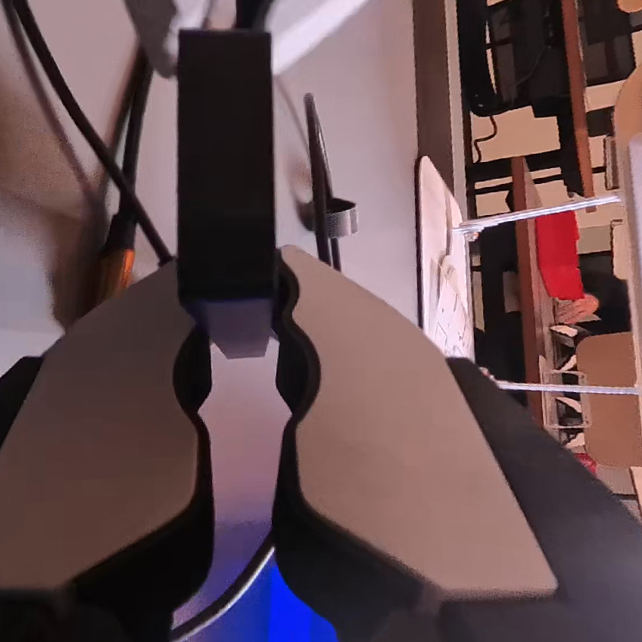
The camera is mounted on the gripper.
> In this photo, does the spot at (x=80, y=113) lie less than 20 centimeters from the point the shot was taken from?
Yes
> Out of the spot at (x=238, y=241) and the spot at (x=13, y=144), which one is the farther away? Reply in plain English.
The spot at (x=13, y=144) is the more distant one.
> Depth of the spot at (x=167, y=310) from the viewer? No need to be exact. Reply in plain English.
I'd estimate 10 centimeters.
> Compute the depth of the spot at (x=291, y=525) in camera coordinates. No need to be exact. Reply in plain English.
7 centimeters.
> What's the z-distance of the spot at (x=418, y=35) from the camera? No need to be exact. Reply in plain English.
That's 54 centimeters.
> dist the spot at (x=13, y=144) to the spot at (x=167, y=310)? No need to be exact. Reply in plain English.
It comes to 7 centimeters.
> What's the depth of the spot at (x=307, y=215) in this frame? No need to be exact. Reply in plain English.
30 centimeters from the camera.
